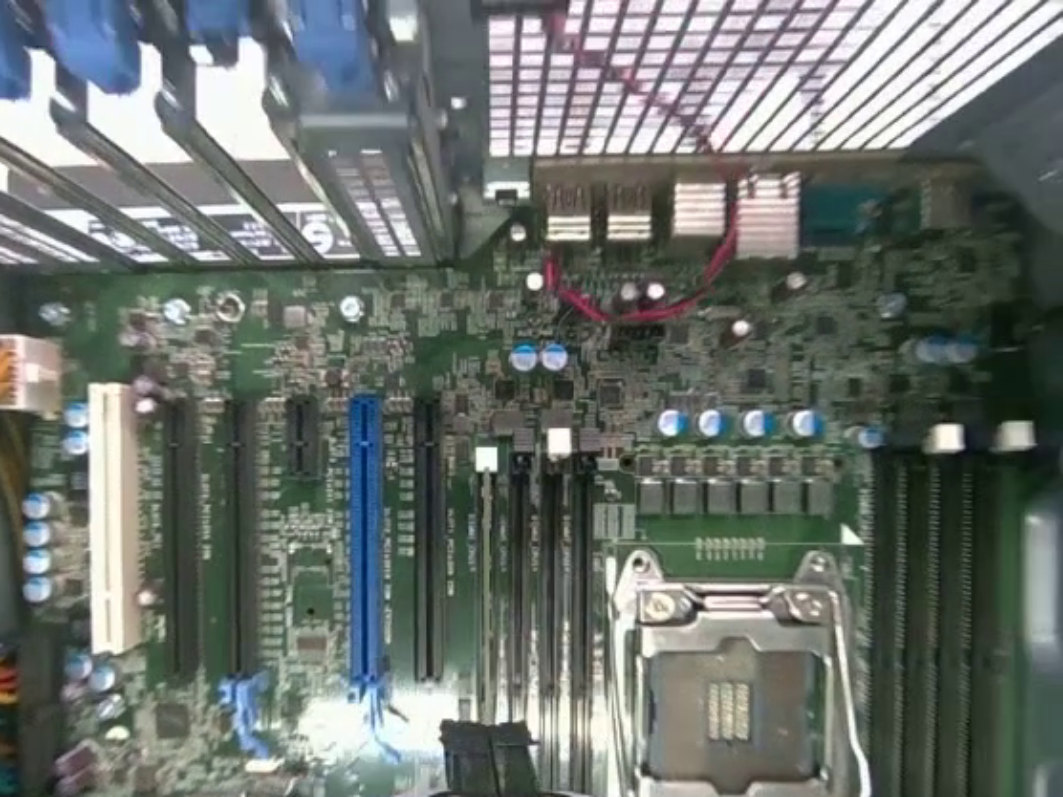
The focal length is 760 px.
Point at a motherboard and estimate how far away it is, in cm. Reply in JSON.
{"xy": [350, 511], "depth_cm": 24.1}
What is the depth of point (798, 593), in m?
0.235
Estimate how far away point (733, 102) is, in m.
0.170
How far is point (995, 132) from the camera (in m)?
0.178
